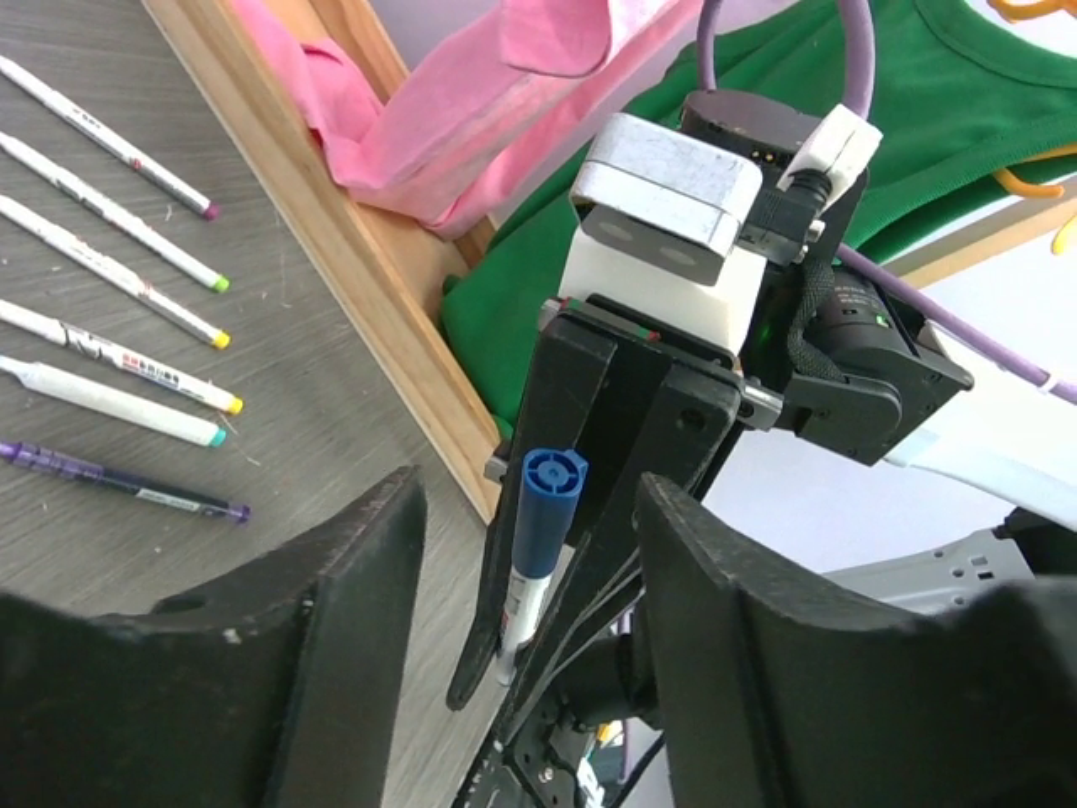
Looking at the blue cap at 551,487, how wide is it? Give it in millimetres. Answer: 12
